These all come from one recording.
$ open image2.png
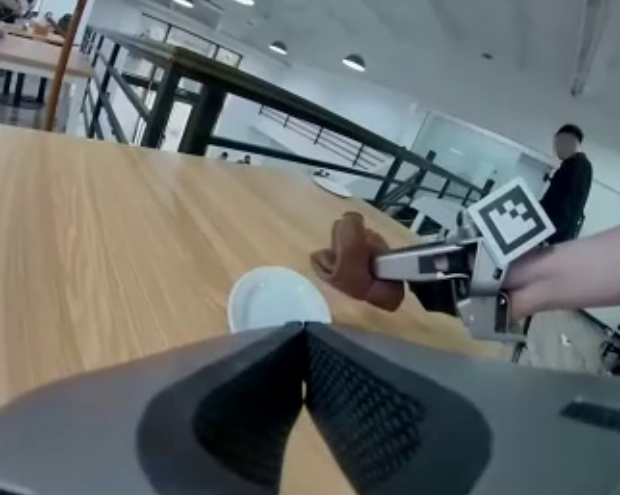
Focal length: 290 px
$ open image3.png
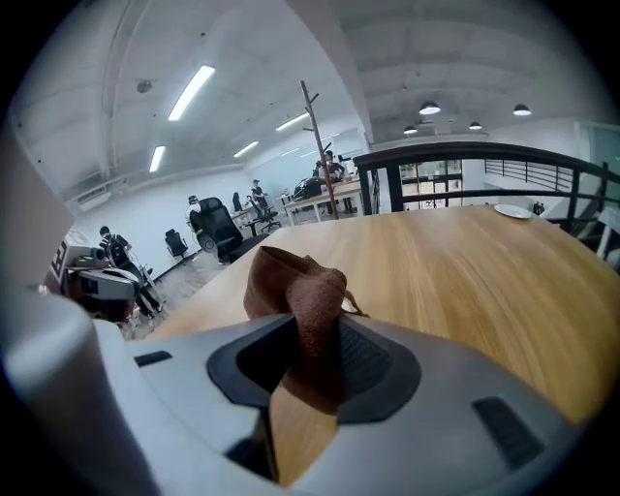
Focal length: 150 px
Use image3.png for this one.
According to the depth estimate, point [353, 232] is 482 mm from the camera.
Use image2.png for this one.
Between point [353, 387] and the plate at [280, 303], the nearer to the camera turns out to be point [353, 387].
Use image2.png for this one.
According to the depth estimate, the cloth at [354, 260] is 306 mm from the camera.
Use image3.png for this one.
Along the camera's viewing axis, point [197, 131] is 2948 mm out.
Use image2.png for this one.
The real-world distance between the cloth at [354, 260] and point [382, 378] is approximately 233 mm.
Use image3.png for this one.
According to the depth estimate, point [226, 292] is 348 mm from the camera.
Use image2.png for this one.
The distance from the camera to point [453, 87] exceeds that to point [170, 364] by 4545 mm.
